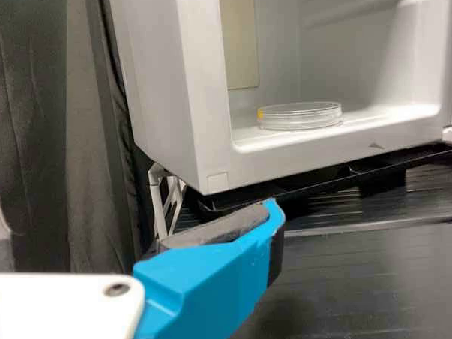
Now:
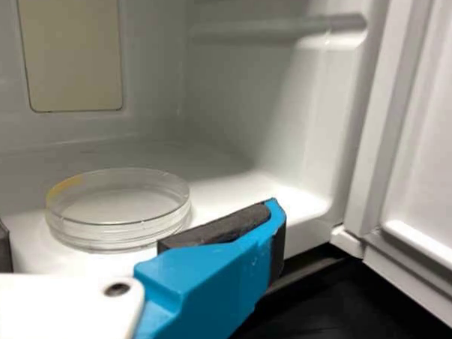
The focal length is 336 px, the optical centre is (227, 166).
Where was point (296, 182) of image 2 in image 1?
[409, 102]
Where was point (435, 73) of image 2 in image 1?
out of view
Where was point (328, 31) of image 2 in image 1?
out of view
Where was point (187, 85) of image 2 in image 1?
[302, 63]
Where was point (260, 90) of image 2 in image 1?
[371, 45]
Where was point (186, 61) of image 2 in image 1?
[300, 44]
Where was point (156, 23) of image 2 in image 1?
[278, 20]
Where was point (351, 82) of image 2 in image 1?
[444, 17]
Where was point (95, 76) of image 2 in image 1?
[239, 63]
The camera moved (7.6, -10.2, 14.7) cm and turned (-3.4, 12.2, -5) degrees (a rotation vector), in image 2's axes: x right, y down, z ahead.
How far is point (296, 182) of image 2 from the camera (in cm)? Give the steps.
In image 1: (409, 102)
Lens distortion: small
Without the rotation = (409, 102) rotated by (3.4, -12.2, 5) degrees = (332, 100)
Parallax in y = 100 − 182 = -82 px
Pixels from centre = 100 − 166 = -66 px
Depth = (focal length × move down − pixels from centre × move ahead) / parallax = (336 × (-10.2) − (-66) × 14.7) / (-82) = (-3427.2 − (-970.2)) / (-82) = -2457 / (-82) = 30.0 cm
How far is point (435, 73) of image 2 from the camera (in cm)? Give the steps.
In image 1: out of view, so can't triangulate
Depth by eye ≈ 19.9 cm
